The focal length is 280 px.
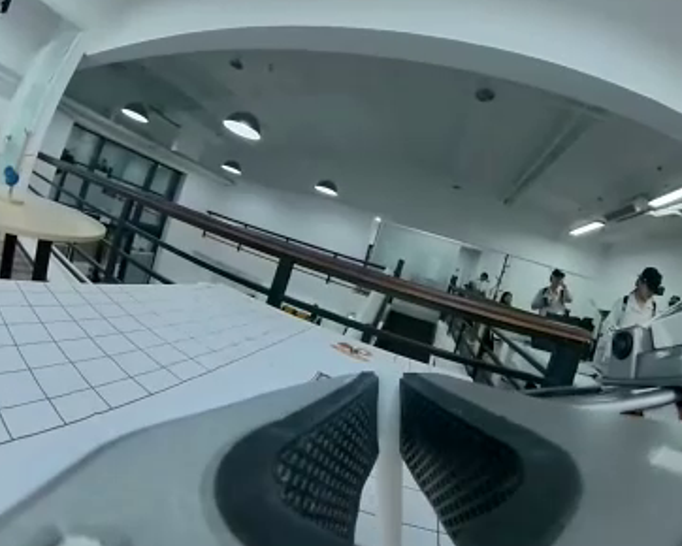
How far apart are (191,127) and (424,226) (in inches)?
201.13

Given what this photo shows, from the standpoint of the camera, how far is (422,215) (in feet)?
16.904

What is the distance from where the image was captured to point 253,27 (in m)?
1.348

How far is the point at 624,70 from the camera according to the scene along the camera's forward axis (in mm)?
734

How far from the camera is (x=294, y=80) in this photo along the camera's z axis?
11.707ft

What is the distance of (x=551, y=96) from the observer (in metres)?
2.273

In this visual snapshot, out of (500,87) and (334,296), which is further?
(334,296)

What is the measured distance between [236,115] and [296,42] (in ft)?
6.913

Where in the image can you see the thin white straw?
(385, 496)

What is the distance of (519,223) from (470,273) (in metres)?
1.401

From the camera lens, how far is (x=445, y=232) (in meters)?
5.077

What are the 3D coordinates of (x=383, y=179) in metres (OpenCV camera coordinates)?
(0.801, -1.810, 5.266)

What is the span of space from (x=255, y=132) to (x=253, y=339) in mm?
3367

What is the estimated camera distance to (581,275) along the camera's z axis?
4503mm

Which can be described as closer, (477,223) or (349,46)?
(349,46)

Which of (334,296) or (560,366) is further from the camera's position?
(334,296)

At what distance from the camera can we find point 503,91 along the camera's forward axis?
2.526 m

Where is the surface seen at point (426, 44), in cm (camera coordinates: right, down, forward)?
(39.2, -112.0, 108.7)
